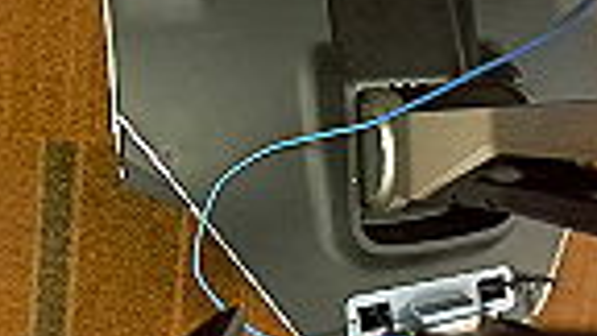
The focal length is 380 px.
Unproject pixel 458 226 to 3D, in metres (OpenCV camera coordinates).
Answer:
(0.187, 0.068, 0.443)

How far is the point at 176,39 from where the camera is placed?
0.379 m

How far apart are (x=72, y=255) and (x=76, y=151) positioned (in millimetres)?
181

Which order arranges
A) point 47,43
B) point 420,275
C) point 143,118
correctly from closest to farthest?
point 143,118 → point 420,275 → point 47,43

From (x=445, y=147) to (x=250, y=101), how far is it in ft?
0.674

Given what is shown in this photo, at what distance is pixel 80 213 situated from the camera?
0.649 m

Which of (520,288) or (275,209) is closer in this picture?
(275,209)

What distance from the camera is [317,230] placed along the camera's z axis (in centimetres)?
40.4

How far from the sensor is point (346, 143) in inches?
14.92

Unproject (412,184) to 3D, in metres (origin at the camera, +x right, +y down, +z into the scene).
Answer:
(0.096, 0.014, 0.317)

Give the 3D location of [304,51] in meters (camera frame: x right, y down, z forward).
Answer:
(0.007, -0.126, 0.407)

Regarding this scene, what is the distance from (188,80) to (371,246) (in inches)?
9.98

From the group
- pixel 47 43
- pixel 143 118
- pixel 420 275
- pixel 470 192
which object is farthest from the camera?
pixel 47 43

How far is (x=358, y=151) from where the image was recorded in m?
0.373

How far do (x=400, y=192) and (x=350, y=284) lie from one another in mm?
132

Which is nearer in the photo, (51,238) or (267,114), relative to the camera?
(267,114)

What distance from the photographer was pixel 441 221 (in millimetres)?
452

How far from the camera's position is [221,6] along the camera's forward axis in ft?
1.275

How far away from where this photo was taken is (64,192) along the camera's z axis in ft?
2.094

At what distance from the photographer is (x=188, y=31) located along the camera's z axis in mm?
382

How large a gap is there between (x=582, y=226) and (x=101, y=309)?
0.726m

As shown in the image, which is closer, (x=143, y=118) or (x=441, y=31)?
(x=143, y=118)

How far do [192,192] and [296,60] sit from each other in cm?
17.8
